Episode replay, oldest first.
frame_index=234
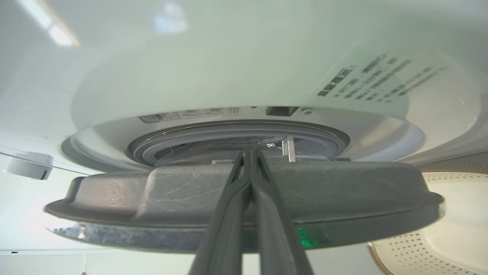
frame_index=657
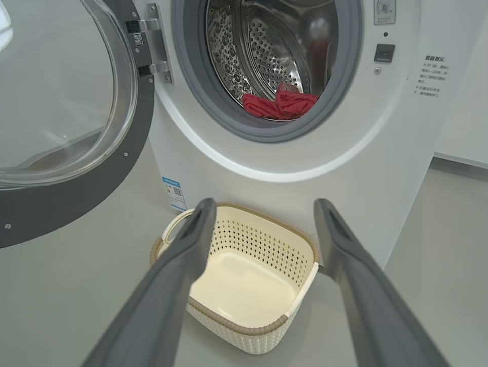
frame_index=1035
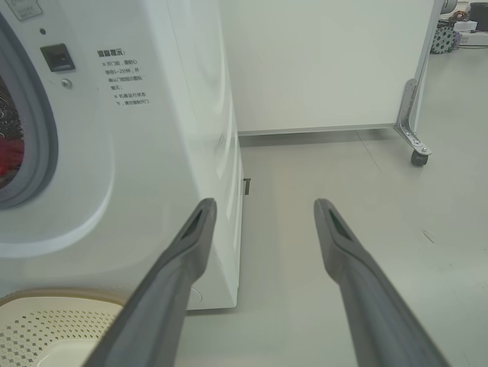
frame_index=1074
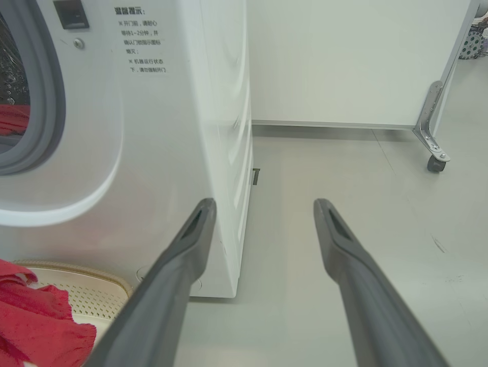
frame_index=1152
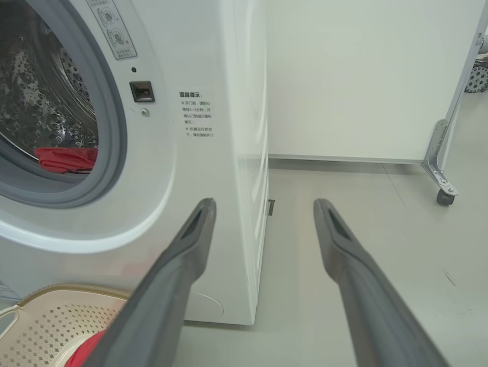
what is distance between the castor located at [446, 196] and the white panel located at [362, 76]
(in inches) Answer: 17.3
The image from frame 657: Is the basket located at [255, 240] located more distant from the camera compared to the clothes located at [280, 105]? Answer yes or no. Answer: yes
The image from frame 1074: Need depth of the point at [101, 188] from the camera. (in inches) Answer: 11.5
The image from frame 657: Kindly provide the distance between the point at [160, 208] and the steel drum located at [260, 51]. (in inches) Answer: 20.9
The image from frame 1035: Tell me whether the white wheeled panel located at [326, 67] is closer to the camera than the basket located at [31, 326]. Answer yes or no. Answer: no
